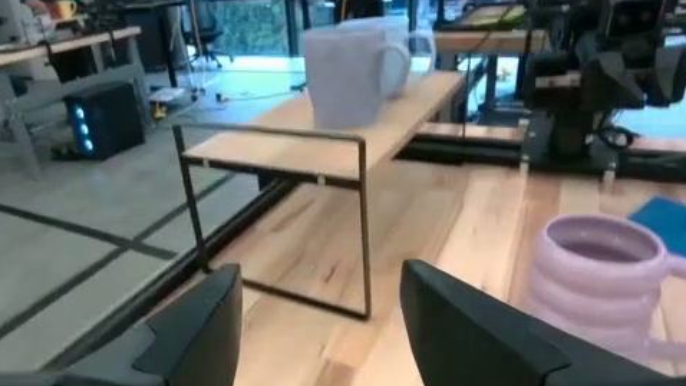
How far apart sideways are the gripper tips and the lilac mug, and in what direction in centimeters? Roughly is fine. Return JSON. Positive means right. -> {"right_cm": 24}
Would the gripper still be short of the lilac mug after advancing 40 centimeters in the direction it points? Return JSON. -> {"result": false}
